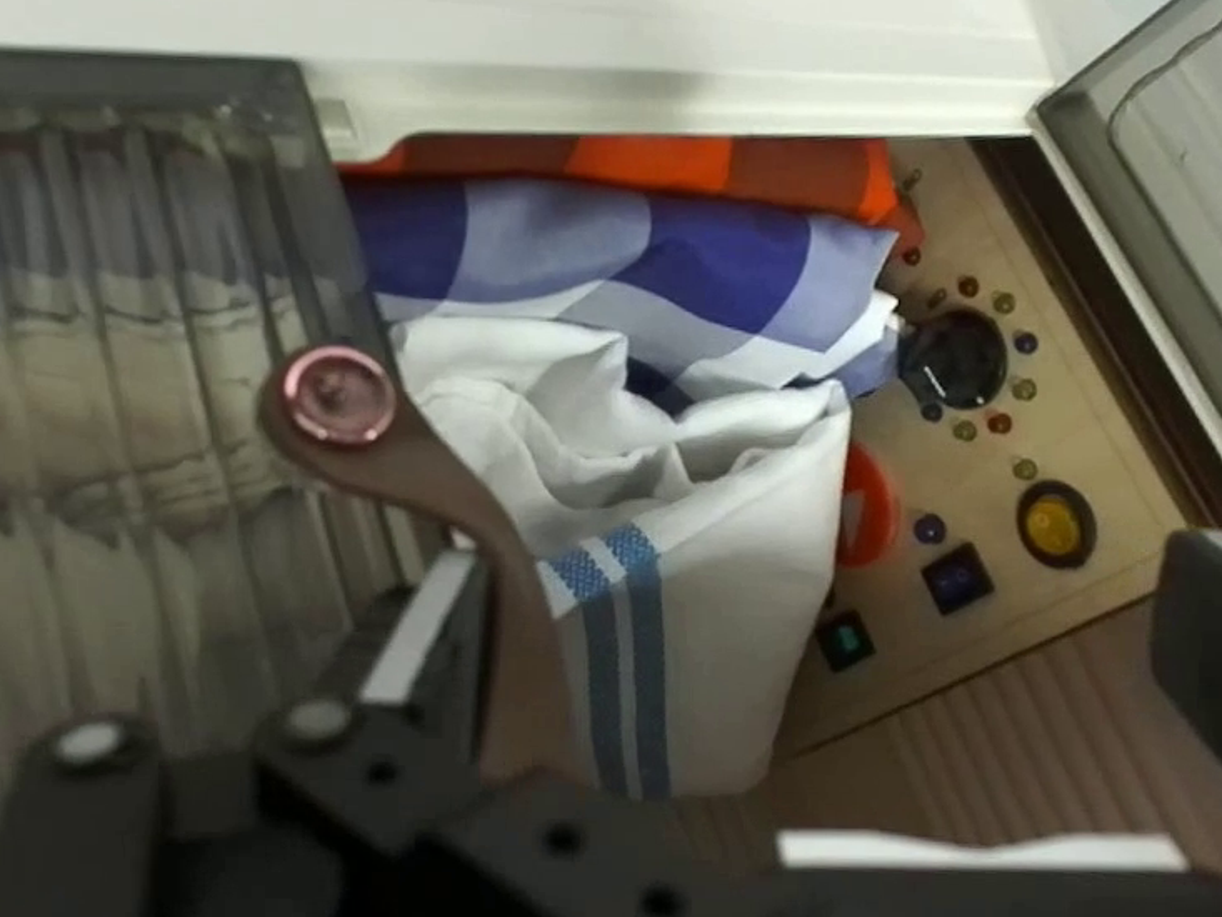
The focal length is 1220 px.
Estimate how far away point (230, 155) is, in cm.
18.5
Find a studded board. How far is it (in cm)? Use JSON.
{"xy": [1011, 509], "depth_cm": 31.8}
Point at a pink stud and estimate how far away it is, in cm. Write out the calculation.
Position in the image: (337, 387)
Edges: (284, 395), (395, 395)
Apparent size = 395 - 284 = 111 px
Actual size ≈ 1.5 cm
Depth = focal length * actual size / apparent size = 1220 * 1.5 / 111 = 16.5 cm
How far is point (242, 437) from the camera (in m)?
0.168
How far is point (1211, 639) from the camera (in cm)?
14.6
